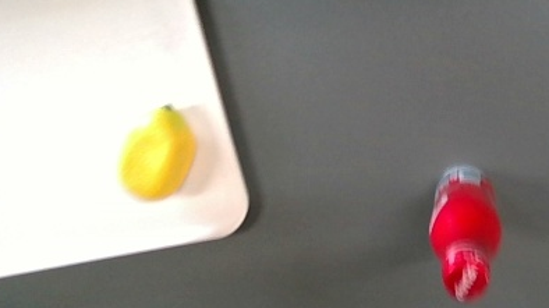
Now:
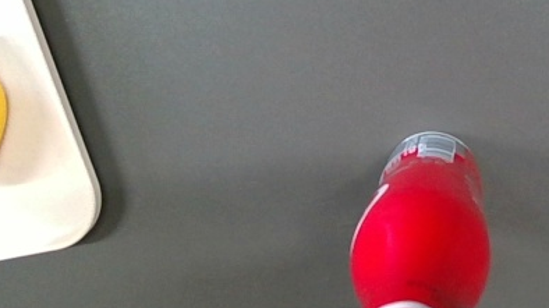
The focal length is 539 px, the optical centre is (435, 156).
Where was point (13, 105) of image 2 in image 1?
[198, 146]
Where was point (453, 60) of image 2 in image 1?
[475, 122]
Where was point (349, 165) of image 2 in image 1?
[408, 186]
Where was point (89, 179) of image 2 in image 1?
[244, 191]
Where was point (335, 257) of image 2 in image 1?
[397, 245]
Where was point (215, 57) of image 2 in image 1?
[326, 118]
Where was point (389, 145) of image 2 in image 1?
[434, 174]
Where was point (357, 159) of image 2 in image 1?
[413, 182]
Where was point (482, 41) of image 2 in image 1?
[493, 110]
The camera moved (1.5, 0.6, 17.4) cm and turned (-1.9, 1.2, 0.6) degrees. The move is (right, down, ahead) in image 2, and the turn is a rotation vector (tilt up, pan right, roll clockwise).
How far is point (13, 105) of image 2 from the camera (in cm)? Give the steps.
Match in image 1: (198, 146)
Lens distortion: too large to triangulate
Depth by eye ≈ 29.4 cm
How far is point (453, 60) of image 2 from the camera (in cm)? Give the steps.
Match in image 1: (475, 122)
Lens distortion: small
Corrected for the turn = (475, 122) rotated by (1.9, -1.2, -0.6) degrees = (463, 104)
Parallax in y = 104 - 60 = 44 px
Pixels from centre = 104 - 156 = -52 px
Depth = (focal length × move down - pixels from centre × move ahead) / parallax = (539 × 0.6 - (-52) × 17.4) / 44 = (323.4 - (-904.8)) / 44 = 1228.2 / 44 = 27.9 cm
